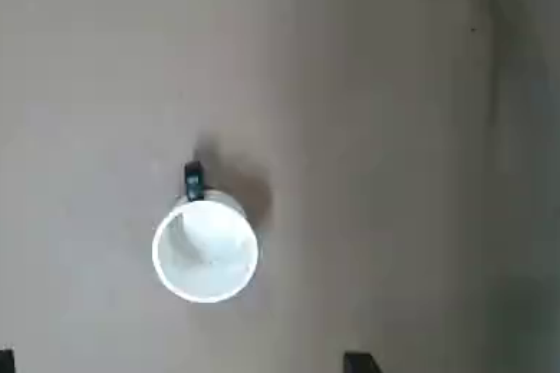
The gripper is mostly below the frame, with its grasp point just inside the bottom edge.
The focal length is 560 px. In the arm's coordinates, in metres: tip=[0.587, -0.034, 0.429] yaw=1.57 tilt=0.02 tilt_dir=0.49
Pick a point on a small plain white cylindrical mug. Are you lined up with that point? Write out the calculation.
Small plain white cylindrical mug: pixel (204, 243)
Where the gripper would land: (208, 171)
Offset right in the picture ≈ -0.004 m
Offset up in the picture ≈ -0.076 m
Picture right, in the arm's axes = (cos(yaw), sin(yaw)) = (cos(1.57), sin(1.57)) = (0.001, 1.000)
Picture up, in the arm's axes = (-sin(yaw), cos(yaw)) = (-1.000, 0.001)
Move = offset right × picture right + offset up × picture up = -0.004 × (0.001, 1.000) + (-0.076) × (-1.000, 0.001) = (0.076, -0.004) m
New position = tip + move = (0.587, -0.034) + (0.076, -0.004) = (0.663, -0.038) m
Length of the move = √(0.076² + (-0.004)²) = 0.076 m
Lined up (within 0.02 m)? 0.076 ≥ 0.02, so no
